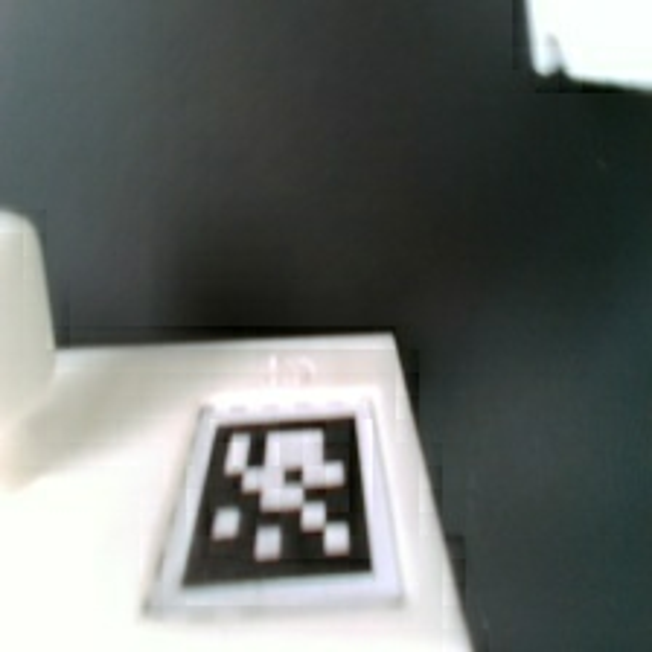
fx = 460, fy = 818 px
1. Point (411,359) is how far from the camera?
9.2 centimetres
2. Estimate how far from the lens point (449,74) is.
8.3 centimetres
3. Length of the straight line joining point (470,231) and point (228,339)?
4.8 centimetres
